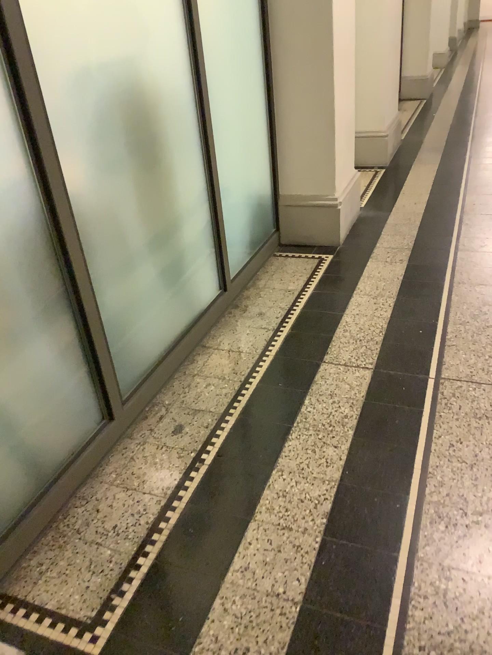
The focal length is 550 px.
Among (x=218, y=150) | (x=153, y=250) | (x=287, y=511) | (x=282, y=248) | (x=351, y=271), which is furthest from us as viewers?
(x=282, y=248)

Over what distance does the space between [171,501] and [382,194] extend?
3.02m

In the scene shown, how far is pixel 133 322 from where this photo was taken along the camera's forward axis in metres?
1.94

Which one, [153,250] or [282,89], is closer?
[153,250]

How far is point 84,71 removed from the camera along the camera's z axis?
1.57 m

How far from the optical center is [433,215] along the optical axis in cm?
351

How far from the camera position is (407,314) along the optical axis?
2.43 metres

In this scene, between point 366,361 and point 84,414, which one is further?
point 366,361

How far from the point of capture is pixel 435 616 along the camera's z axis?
4.08ft

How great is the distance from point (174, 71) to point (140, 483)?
1477 mm

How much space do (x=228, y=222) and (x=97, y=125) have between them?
106 centimetres

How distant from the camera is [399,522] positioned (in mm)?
1473

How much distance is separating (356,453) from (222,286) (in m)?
1.22

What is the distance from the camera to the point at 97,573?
1427mm

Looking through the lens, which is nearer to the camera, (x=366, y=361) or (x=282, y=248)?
(x=366, y=361)

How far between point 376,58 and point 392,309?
2735 mm

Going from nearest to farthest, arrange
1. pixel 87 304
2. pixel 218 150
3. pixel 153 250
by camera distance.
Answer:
pixel 87 304 < pixel 153 250 < pixel 218 150

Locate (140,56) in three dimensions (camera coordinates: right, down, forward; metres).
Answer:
(-0.35, -0.88, 1.82)

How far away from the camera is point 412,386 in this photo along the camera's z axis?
6.49 feet

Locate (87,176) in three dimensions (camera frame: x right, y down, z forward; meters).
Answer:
(-0.47, -0.43, 1.63)

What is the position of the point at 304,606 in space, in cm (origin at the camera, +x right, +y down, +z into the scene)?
(14, 68, 129)

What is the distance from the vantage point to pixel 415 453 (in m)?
1.69

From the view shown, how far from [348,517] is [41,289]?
1053 millimetres
